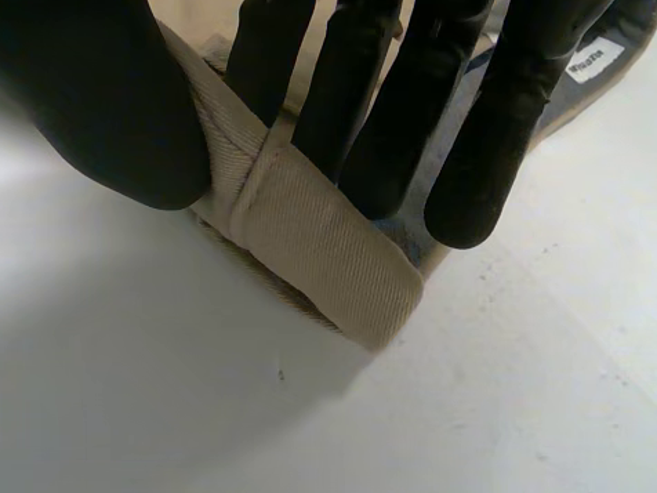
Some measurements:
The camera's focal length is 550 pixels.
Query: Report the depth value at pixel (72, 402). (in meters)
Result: about 0.112 meters
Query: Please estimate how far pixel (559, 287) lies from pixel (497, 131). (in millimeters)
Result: about 101 millimeters
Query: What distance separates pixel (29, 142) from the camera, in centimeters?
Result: about 13.3 centimeters
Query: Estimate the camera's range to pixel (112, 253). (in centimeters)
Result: about 12.8 centimeters
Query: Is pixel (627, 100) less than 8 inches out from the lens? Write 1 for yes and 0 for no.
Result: 0
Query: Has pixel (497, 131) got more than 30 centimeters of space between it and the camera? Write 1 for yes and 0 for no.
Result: 0
